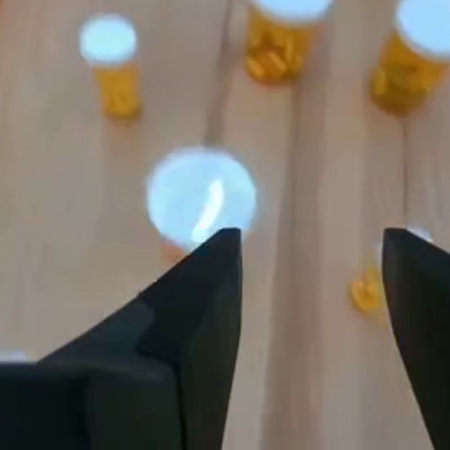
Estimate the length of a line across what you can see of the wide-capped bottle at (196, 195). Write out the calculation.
True size ≈ 4.4 cm
Opposite edges: (149, 212), (250, 177)
Size in pixels = √((250 − 149)² + (212 − 177)²) = 107 px
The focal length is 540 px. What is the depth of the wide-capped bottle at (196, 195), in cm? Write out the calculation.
Distance from the camera = focal length × true size ÷ size in pixels = 540 × 4.4 ÷ 107 = 22.2 cm
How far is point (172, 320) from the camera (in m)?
0.068
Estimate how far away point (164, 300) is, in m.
0.074
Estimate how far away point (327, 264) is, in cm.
28.1
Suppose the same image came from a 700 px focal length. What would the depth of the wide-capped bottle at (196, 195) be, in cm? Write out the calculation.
Distance from the camera = focal length × true size ÷ size in pixels = 700 × 4.4 ÷ 107 = 28.8 cm
